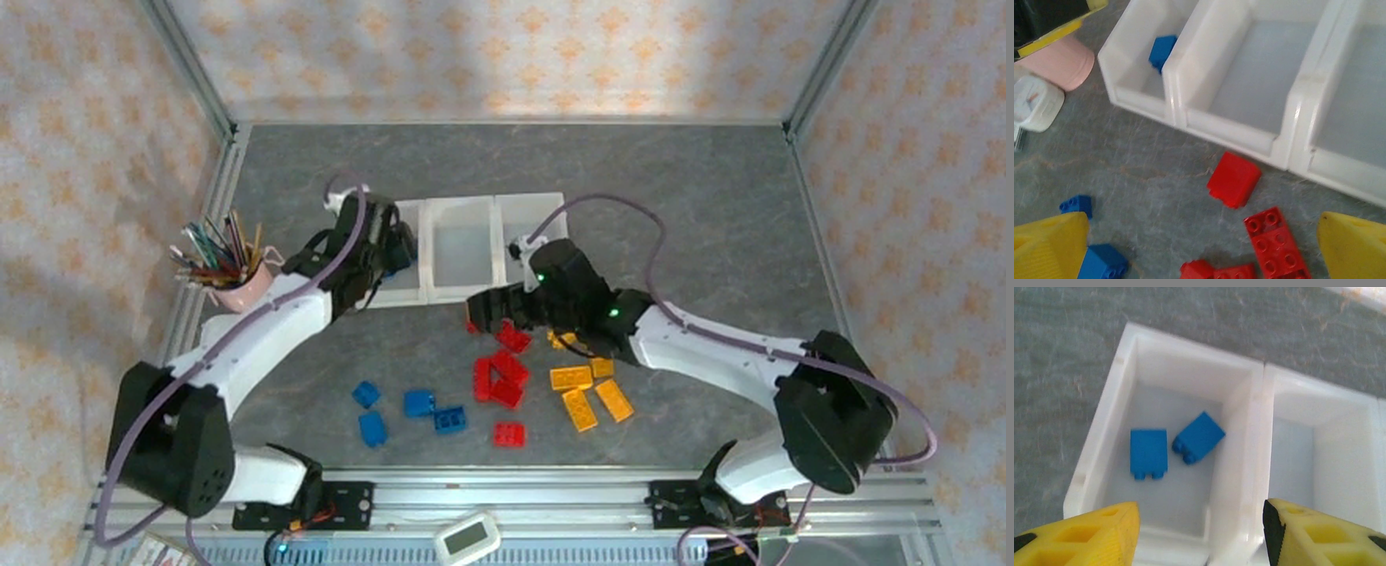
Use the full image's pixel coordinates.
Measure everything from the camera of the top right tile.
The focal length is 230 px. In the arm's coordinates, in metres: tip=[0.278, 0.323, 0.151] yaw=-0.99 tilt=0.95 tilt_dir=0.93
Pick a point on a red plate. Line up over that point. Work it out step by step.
Red plate: pixel (1275, 241)
Going straight down, the gripper lands at: (1261, 230)
Gap right in the picture ≈ 0.011 m
Gap up in the picture ≈ -0.009 m
Picture right, in the arm's axes = (cos(yaw), sin(yaw)) = (cos(-0.99), sin(-0.99)) = (0.549, -0.836)
Picture up, in the arm's axes = (-sin(yaw), cos(yaw)) = (0.836, 0.549)
Move = gap right × picture right + gap up × picture up = 0.011 × (0.549, -0.836) + (-0.009) × (0.836, 0.549) = (-0.001, -0.014) m
Target = tip + move = (0.278, 0.323) + (-0.001, -0.014) = (0.277, 0.309) m
Distance to move = √((-0.001)² + (-0.014)²) = 0.014 m
Lined up already (within 0.02 m)? 0.014 < 0.02, so yes
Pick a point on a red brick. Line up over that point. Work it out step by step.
Red brick: pixel (1233, 178)
Going straight down, the gripper lands at: (1261, 230)
Gap right in the picture ≈ -0.017 m
Gap up in the picture ≈ 0.042 m
Picture right, in the arm's axes = (cos(yaw), sin(yaw)) = (cos(-0.99), sin(-0.99)) = (0.549, -0.836)
Picture up, in the arm's axes = (-sin(yaw), cos(yaw)) = (0.836, 0.549)
Move = gap right × picture right + gap up × picture up = -0.017 × (0.549, -0.836) + 0.042 × (0.836, 0.549) = (0.026, 0.037) m
Target = tip + move = (0.278, 0.323) + (0.026, 0.037) = (0.304, 0.360) m
Distance to move = √(0.026² + 0.037²) = 0.045 m
Lined up already (within 0.02 m)? 0.045 ≥ 0.02, so no
